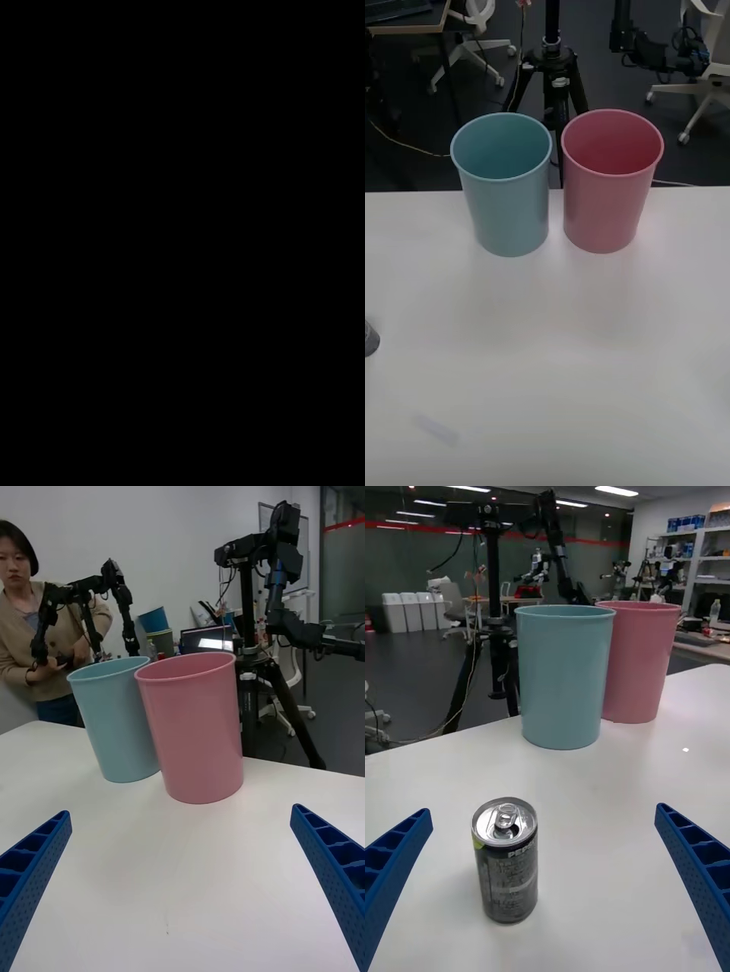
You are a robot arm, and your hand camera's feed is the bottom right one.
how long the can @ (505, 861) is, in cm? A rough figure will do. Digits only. 11
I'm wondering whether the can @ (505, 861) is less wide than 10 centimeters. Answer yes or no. Yes
